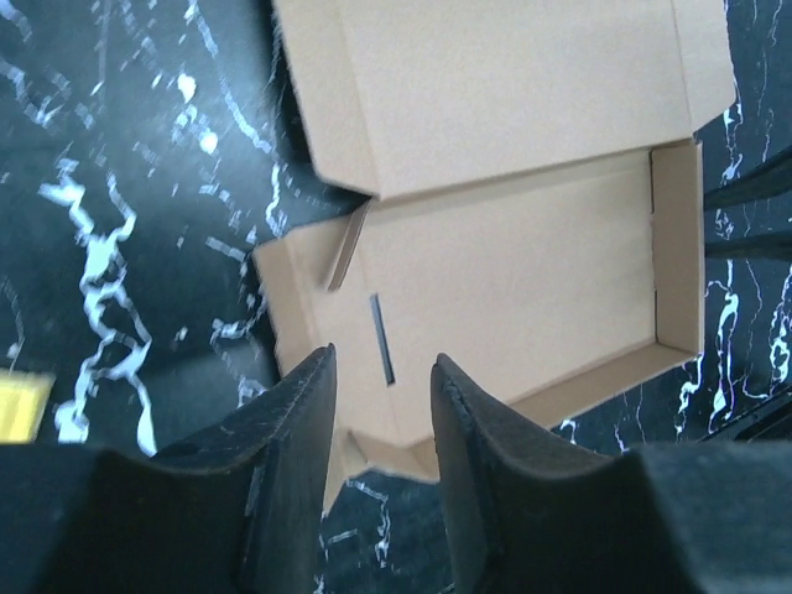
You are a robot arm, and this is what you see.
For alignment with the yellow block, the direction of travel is left.
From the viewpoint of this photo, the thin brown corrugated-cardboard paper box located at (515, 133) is 224 millimetres away.
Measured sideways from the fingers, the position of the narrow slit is 5 millimetres left.
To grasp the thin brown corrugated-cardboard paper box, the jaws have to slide right.
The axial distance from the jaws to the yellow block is 8 millimetres.
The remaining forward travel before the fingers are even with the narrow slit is 75 millimetres.
